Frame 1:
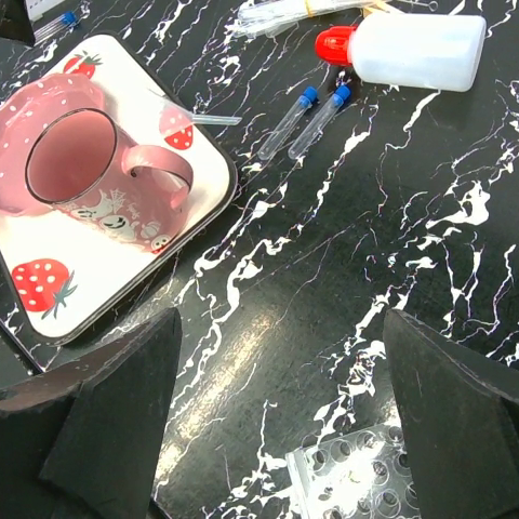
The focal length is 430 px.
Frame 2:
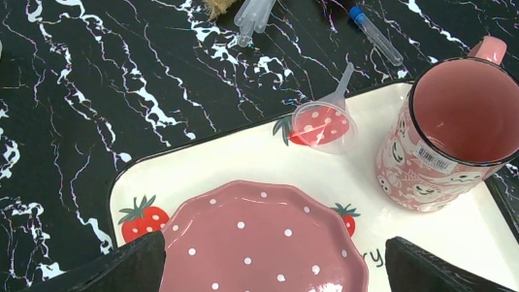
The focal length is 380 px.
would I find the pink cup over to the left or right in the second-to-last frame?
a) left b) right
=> a
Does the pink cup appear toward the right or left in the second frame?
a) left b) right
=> b
